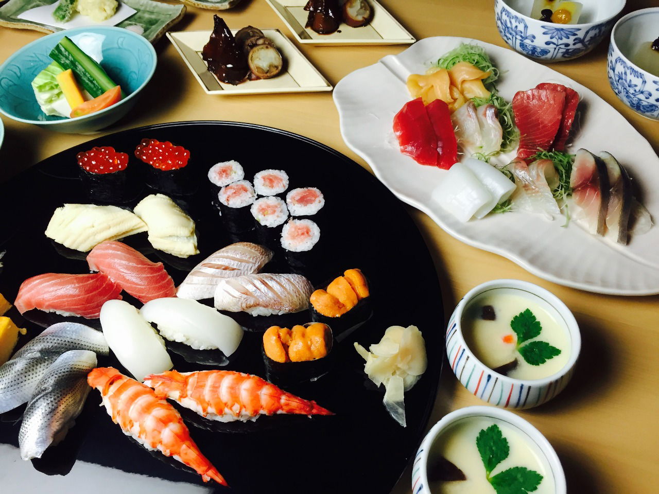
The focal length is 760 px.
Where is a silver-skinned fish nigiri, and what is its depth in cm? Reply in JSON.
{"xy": [55, 402], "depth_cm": 47.2}
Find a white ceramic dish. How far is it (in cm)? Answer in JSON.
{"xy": [277, 84], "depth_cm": 71.0}
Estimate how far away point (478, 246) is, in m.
0.556
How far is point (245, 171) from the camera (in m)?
0.631
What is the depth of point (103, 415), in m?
0.487
